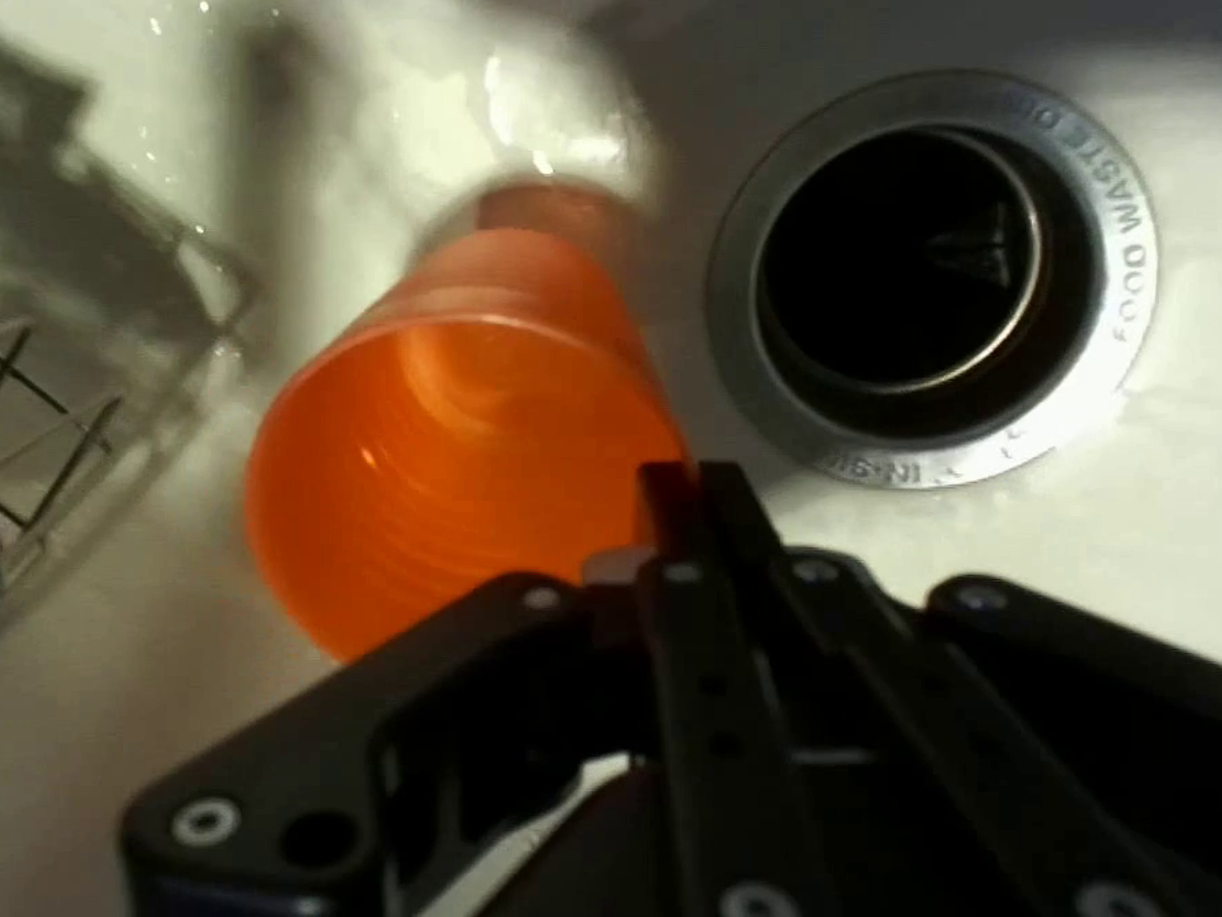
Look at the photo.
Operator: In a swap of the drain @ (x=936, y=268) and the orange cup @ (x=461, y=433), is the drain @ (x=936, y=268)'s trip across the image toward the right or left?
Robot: left
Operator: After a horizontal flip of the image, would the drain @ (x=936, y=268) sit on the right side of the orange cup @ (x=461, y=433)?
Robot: no
